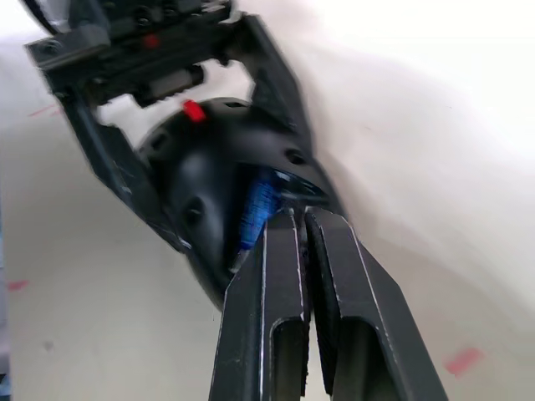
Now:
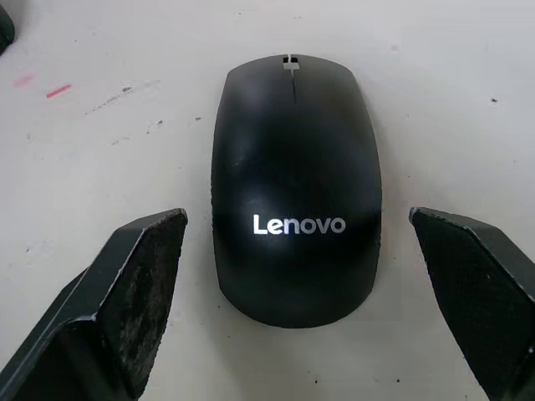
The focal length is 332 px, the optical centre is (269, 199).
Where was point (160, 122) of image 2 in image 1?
out of view
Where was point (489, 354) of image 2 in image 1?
on the gripper
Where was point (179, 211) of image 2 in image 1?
on the gripper
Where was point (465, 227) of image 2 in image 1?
on the gripper
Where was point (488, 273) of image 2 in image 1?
on the gripper
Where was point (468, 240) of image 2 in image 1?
on the gripper
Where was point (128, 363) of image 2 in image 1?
on the gripper
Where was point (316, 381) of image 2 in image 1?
out of view
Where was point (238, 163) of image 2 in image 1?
moved
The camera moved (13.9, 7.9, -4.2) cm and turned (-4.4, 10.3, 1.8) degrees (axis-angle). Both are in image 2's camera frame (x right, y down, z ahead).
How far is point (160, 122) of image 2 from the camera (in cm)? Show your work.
Match in image 1: out of view, so can't triangulate
Depth ~ 14.8 cm
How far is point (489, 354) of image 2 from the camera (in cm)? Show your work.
Match in image 1: it moves with the camera, so can't triangulate
Depth ~ 6.6 cm
